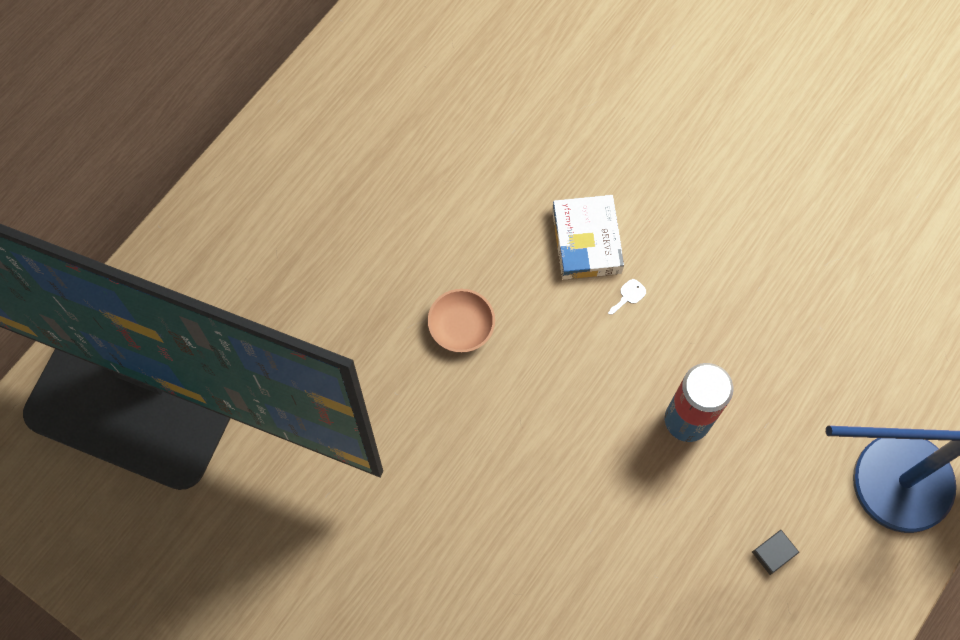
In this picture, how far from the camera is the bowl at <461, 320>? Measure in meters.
1.47
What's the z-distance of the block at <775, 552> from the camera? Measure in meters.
1.37
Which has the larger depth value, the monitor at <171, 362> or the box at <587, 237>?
box
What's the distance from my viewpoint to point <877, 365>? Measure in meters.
1.46
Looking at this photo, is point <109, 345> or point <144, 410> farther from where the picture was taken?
point <144, 410>
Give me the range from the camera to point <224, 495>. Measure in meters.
1.40
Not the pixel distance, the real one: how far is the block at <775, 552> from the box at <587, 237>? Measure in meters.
0.41
